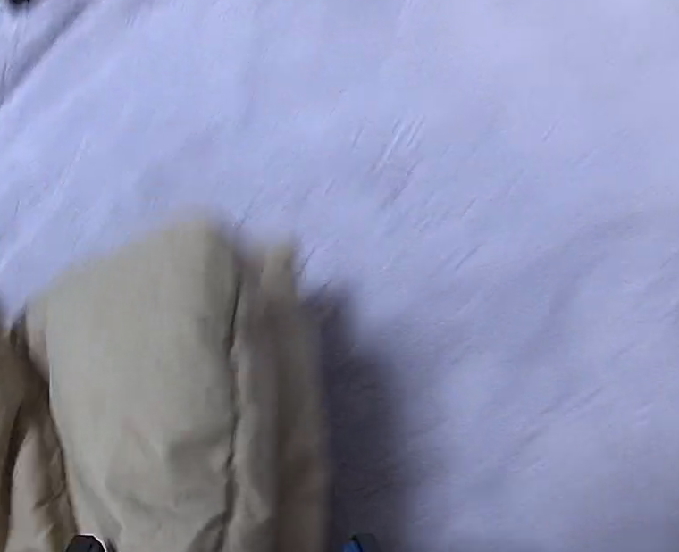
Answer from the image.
How far off is pixel (147, 371) from whoever took this picture, in cm?
Answer: Around 13.7 centimetres.
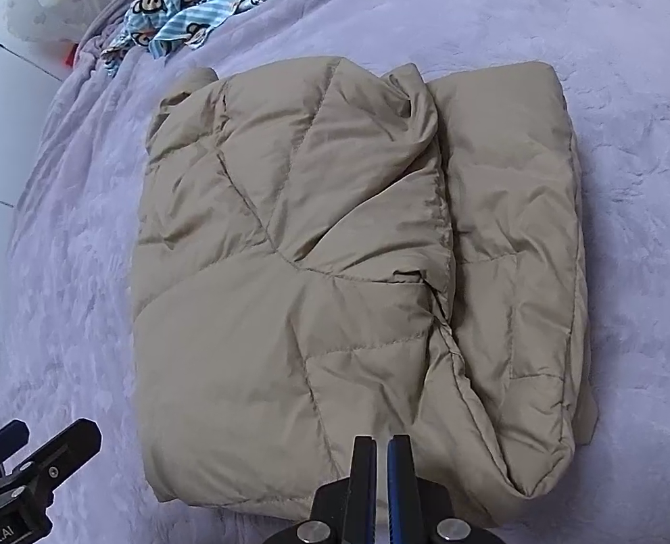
How far off is pixel (255, 284) from whoever took this picture, in cm?
Answer: Around 19.4 centimetres.
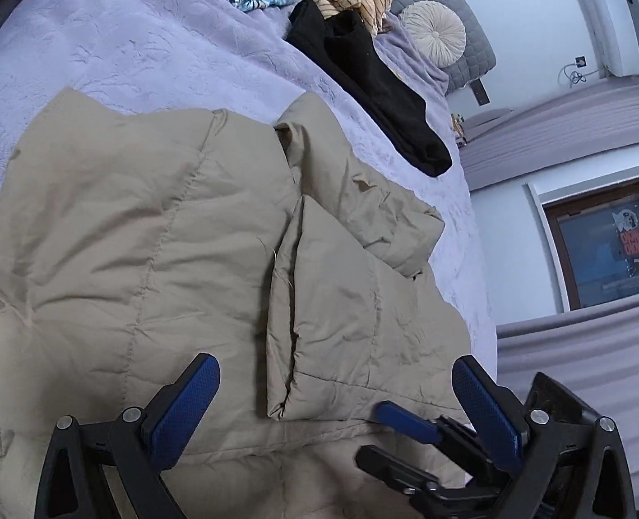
How far off is pixel (519, 249) from whoever took this picture, in cm?
Answer: Around 118.4 centimetres.
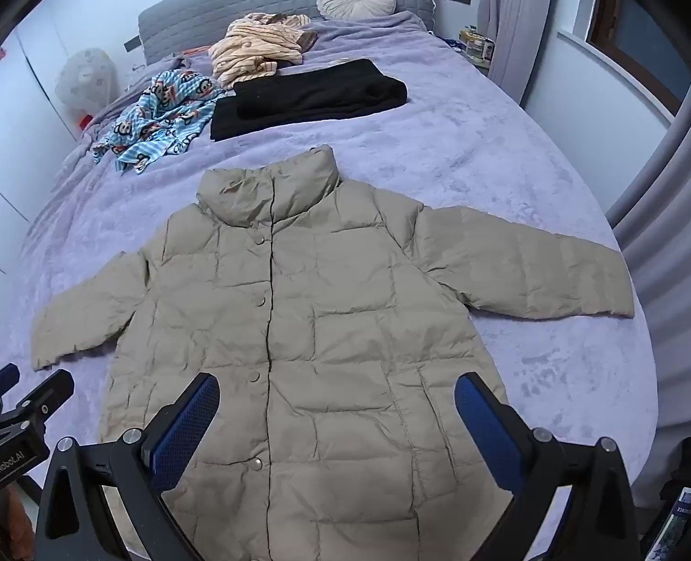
How far off is pixel (139, 300) from whoever took this picture, in cm?
Answer: Around 35.2 centimetres.
